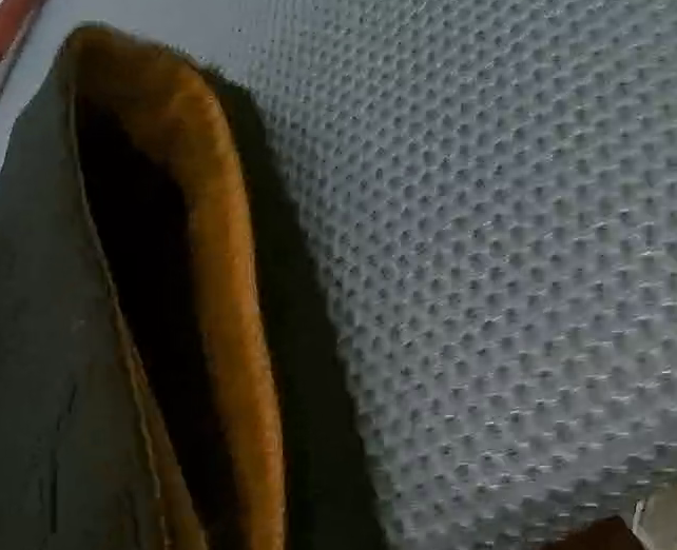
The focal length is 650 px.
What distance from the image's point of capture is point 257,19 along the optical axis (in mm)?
239

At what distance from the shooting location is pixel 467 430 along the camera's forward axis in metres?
0.13

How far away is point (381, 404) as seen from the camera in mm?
153

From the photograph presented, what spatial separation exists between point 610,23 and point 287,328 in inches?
4.68

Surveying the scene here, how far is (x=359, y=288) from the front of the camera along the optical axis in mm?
168

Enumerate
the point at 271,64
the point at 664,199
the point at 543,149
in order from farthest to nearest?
the point at 271,64, the point at 543,149, the point at 664,199

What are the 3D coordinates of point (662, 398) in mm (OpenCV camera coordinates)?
(61, 18, 108)

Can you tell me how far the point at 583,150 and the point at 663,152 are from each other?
0.02 meters

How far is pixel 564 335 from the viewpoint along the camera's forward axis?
0.12 m

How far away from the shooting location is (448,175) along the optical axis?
0.16m

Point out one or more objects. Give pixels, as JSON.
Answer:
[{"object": "pants", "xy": [51, 415]}]

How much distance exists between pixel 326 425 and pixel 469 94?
0.306 feet

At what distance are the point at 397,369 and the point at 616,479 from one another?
0.194 feet

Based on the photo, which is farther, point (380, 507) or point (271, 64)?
point (271, 64)

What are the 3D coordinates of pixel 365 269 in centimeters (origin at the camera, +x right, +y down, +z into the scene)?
(0.7, -0.2, 16.9)

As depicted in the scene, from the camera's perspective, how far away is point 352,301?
0.17m

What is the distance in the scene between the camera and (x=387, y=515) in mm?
142

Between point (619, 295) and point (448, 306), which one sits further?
point (448, 306)
